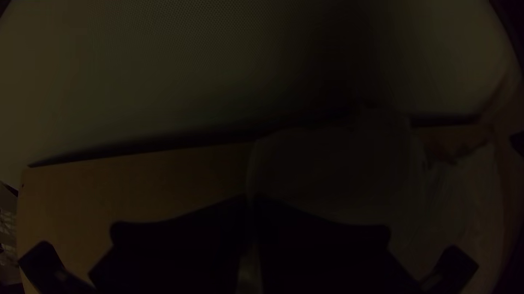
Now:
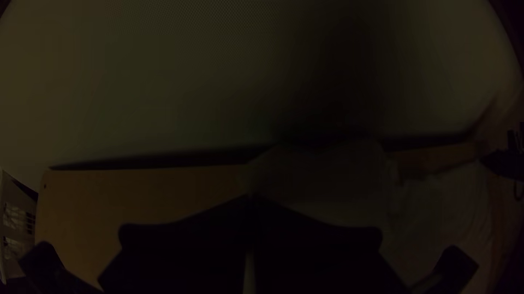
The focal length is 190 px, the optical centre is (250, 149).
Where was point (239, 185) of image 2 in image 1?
[216, 169]
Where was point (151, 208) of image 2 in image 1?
[113, 202]
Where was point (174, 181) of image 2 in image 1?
[138, 168]
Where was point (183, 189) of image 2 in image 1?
[147, 177]
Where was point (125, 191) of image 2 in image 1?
[89, 182]
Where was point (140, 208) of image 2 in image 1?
[102, 202]
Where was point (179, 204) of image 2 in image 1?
[142, 196]
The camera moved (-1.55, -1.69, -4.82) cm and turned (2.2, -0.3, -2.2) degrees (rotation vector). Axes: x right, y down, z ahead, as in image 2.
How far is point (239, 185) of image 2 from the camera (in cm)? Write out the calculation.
In image 1: (216, 169)
Lens distortion: small
Corrected for the turn = (216, 169) rotated by (-2.2, 0.3, 2.2) degrees = (216, 175)
Parallax in x = 216 − 239 = -23 px
Pixels from centre = 216 − 250 = -34 px
Depth = (focal length × move right − pixels from centre × move ahead) / parallax = (190 × (-1.55) − (-34) × (-4.82)) / (-23) = (-294.5 − 163.88) / (-23) = -458.38 / (-23) = 19.9 cm
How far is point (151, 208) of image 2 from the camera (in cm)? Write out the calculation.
In image 1: (113, 202)
Lens distortion: too large to triangulate
Estimated depth ≈ 17.7 cm
